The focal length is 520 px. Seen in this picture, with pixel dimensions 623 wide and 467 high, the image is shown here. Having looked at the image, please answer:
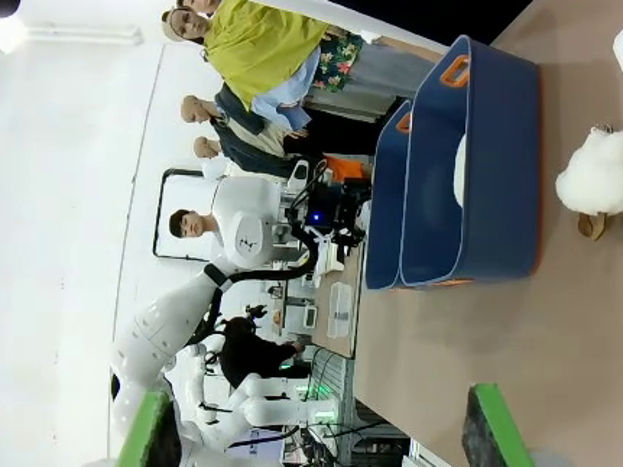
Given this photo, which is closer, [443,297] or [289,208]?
[443,297]

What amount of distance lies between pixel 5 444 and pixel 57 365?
0.899 metres

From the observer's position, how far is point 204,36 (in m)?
2.491

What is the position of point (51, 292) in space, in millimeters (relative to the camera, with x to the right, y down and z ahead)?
(-2323, 502, 4260)

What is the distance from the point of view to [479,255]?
49.7 cm

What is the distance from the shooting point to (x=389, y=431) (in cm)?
212.5

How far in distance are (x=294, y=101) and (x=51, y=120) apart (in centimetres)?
311.6

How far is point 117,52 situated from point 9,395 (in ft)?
11.184

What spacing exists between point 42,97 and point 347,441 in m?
4.321

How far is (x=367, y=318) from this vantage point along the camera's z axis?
124.8 cm

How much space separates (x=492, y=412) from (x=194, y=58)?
545.1 cm

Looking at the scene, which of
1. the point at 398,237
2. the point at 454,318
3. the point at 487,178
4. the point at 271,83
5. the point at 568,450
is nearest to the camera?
the point at 568,450

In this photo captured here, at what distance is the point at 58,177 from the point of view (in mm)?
4469

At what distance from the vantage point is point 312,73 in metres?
2.498

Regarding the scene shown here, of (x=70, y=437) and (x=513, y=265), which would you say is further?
(x=70, y=437)

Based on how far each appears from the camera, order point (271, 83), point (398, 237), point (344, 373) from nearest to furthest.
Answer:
point (398, 237)
point (344, 373)
point (271, 83)

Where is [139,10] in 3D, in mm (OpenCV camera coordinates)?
(-1639, -2077, 4446)

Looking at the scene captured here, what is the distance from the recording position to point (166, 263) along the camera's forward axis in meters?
4.655

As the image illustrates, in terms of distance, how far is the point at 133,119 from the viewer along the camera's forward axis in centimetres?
481.3

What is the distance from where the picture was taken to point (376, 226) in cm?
88.9

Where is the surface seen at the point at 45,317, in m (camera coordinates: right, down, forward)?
(-2.368, 0.713, 4.202)

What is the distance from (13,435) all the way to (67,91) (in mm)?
3215

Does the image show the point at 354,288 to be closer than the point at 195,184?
Yes
